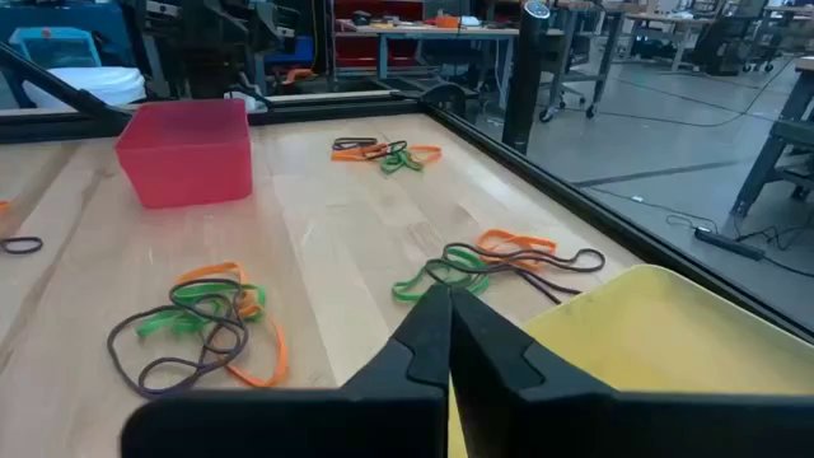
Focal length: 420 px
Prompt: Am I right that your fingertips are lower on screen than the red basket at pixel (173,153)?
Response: Yes.

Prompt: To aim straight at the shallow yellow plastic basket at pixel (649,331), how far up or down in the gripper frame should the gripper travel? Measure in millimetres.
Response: In the wrist camera image, the vertical offset of the shallow yellow plastic basket at pixel (649,331) from the gripper's pointing line is 102 mm down.

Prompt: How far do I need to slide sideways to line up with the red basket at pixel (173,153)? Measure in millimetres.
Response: The lateral shift required before the jaws line up with the red basket at pixel (173,153) is 244 mm left.

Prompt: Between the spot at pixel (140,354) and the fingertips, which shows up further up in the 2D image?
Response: The fingertips are further up in the 2D image.

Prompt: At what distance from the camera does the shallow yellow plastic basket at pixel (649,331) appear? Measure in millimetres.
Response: From the viewpoint of this photo, the shallow yellow plastic basket at pixel (649,331) is 273 mm away.

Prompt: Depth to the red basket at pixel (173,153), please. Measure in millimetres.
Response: From the lens, the red basket at pixel (173,153) is about 404 mm away.

